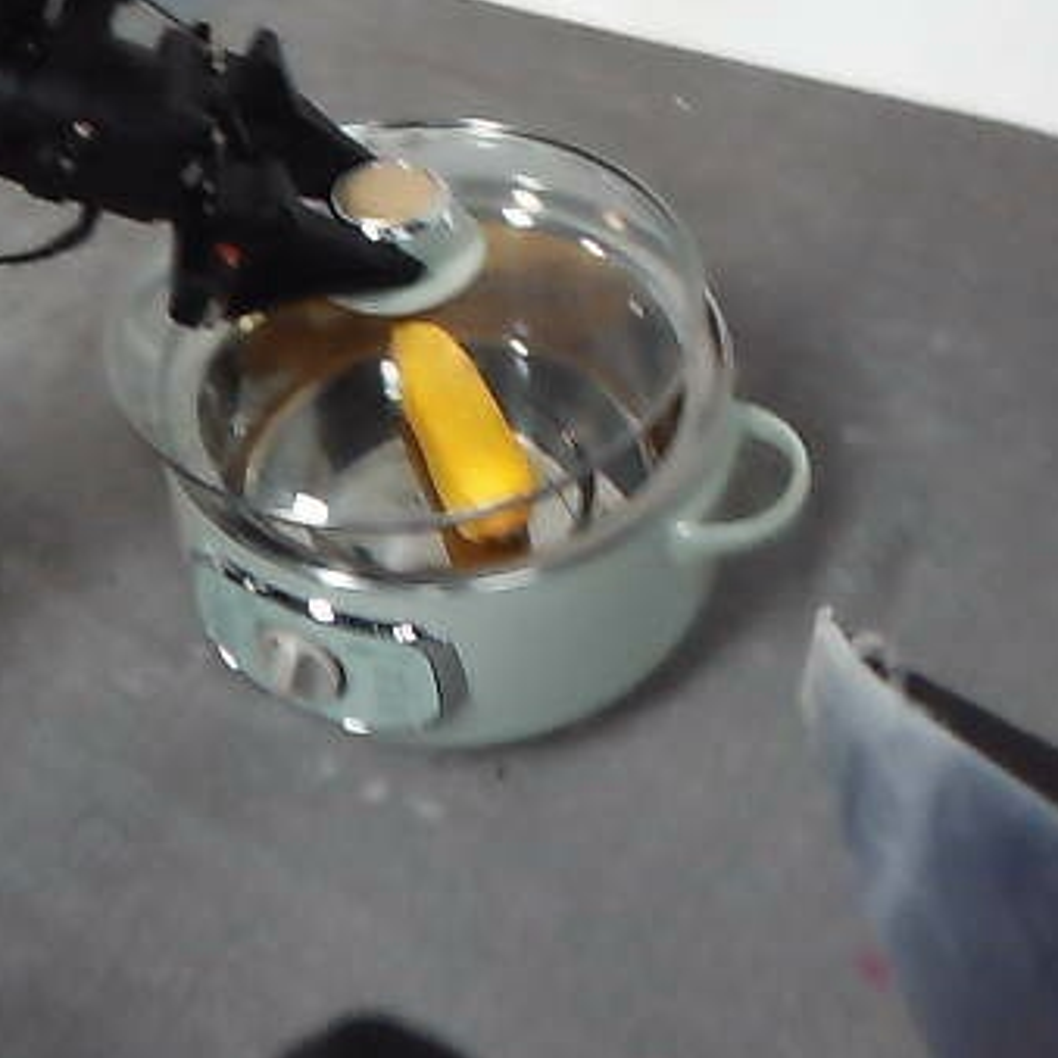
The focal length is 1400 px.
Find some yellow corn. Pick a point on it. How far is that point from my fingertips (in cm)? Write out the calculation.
Where the fingertips would meet: at (351, 660), depth ~ 13.4 cm
Yellow corn: at (460, 444), depth ~ 59.2 cm
Ahead = object depth - fingertip depth = 59.2 - 13.4 = 45.8 cm
Right of the fingertips ~ 4.6 cm
Down from the fingertips ~ -0.2 cm
Distance = sqrt(ahead**2 + right**2 + down**2) = sqrt(45.8**2 + 4.6**2 + (-0.2)**2) = 46.0 cm
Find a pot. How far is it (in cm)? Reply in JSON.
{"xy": [544, 641], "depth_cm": 52.8}
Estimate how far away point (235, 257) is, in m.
0.511
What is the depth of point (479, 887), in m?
0.565
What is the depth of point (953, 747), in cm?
10.8
